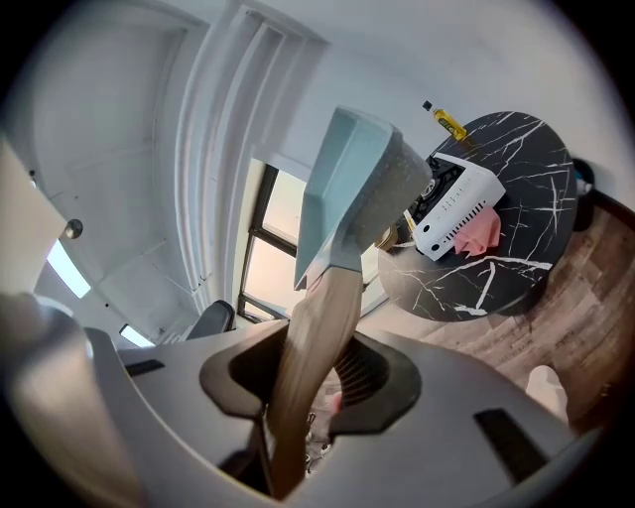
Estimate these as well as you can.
Please tell me the depth of the point at <187, 321> as seen from the camera. [m]
Answer: ~3.04 m.
How far does the camera sit from the point at <262, 314>? [m]
Answer: ~3.17 m.
depth check: the point at <246, 178> beyond the point at <264, 207>?
Answer: Nope.
